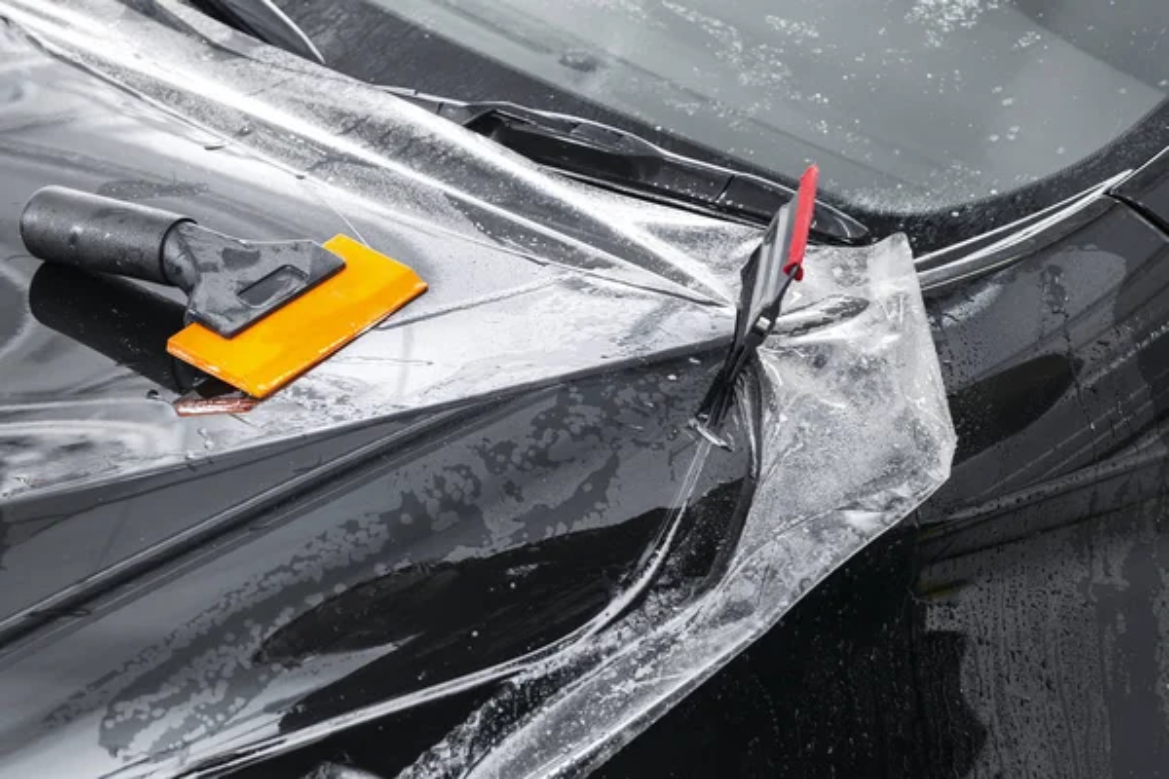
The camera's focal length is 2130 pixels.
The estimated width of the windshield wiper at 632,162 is 1.3 in.
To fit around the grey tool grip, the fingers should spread 1.5 in.
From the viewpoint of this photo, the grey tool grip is 43.4 in away.
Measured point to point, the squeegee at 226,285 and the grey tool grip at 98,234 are 3.0 in apart.
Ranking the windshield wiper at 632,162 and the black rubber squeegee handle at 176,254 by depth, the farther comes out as the windshield wiper.
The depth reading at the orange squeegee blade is 42.9 in.
